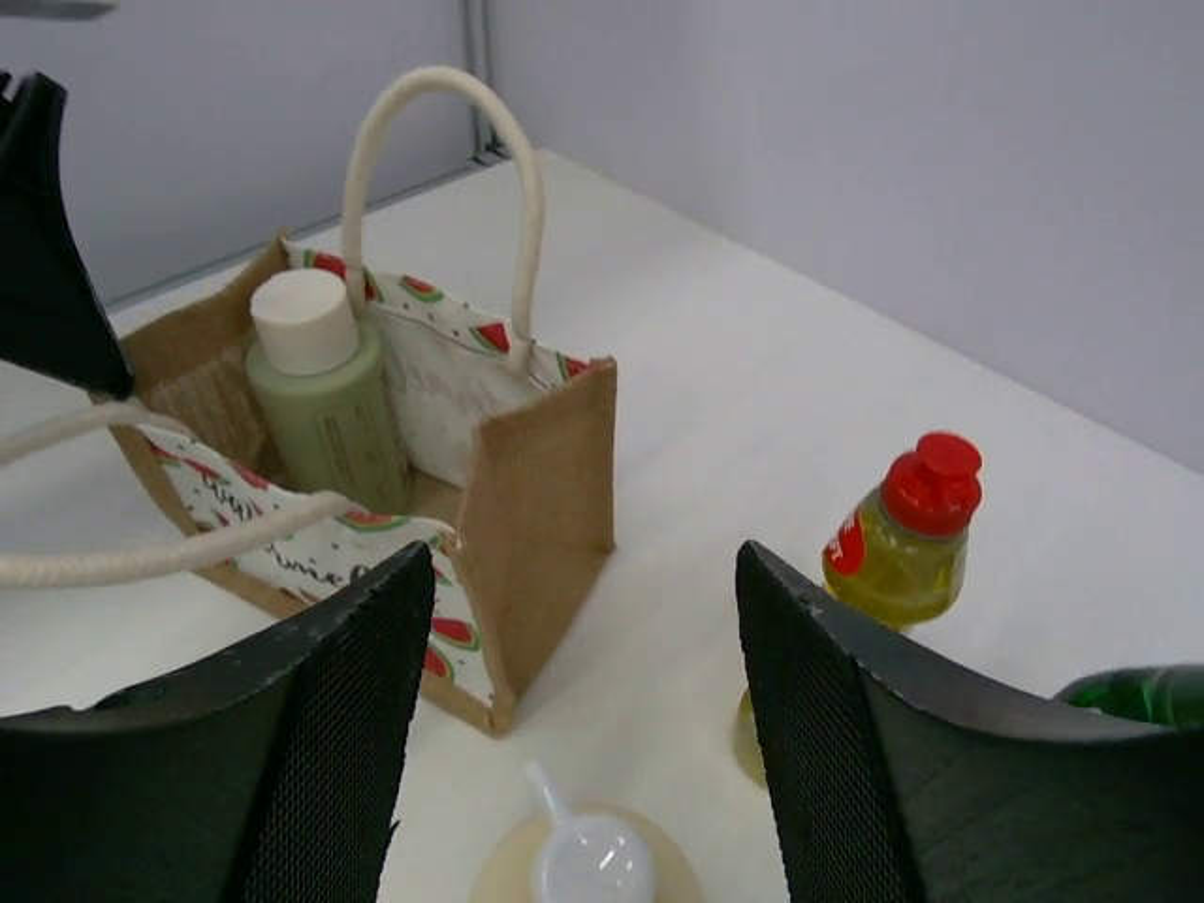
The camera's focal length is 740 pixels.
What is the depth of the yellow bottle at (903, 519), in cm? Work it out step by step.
Physical size ≈ 4.0 cm
Endpoints: (869, 494), (964, 565)
Apparent size = sqrt((964 - 869)^2 + (565 - 494)^2) = 119 px
Distance from the camera = focal length * physical size / apparent size = 740 * 4.0 / 119 = 24.9 cm
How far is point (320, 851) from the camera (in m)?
0.088
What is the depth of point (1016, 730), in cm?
6.3
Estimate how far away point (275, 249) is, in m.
0.401
